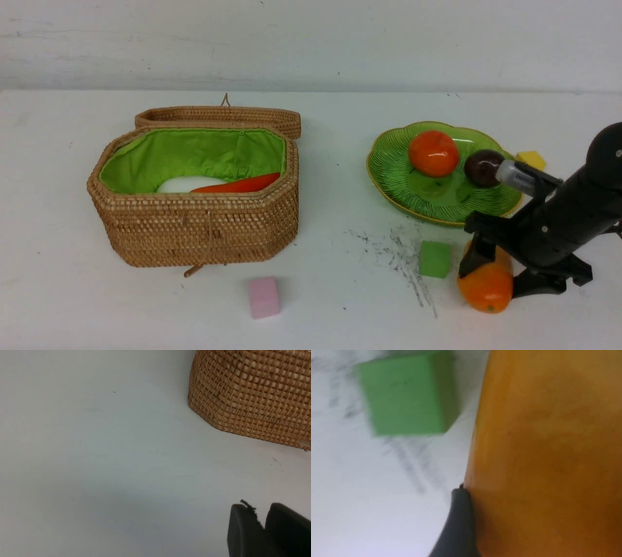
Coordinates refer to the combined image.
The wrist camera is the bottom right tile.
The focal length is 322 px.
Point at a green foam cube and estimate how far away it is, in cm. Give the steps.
Position in the image: (409, 393)
Edges: (404, 355), (414, 435)
Span in the image = √((414 − 404)² + (435 − 355)²) = 81 px
Physical span ≈ 3.5 cm
Depth = focal length × physical span / span in the image = 322 × 3.5 / 81 = 13.9 cm
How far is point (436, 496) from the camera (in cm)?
19.2
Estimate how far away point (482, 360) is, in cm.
15.4
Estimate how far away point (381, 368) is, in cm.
13.4
